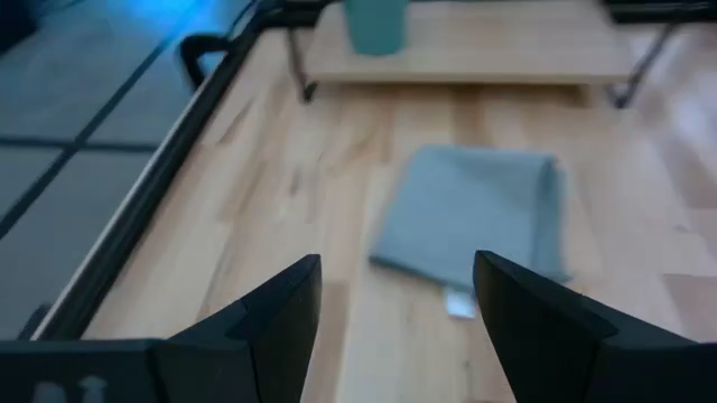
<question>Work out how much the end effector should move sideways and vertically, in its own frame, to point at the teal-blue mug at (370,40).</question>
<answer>0.2 cm to the left, 9.4 cm up</answer>
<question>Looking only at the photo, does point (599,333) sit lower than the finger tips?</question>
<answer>yes</answer>
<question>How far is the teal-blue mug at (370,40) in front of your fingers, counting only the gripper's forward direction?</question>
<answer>39.3 cm</answer>
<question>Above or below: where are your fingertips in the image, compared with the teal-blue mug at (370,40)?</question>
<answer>below</answer>
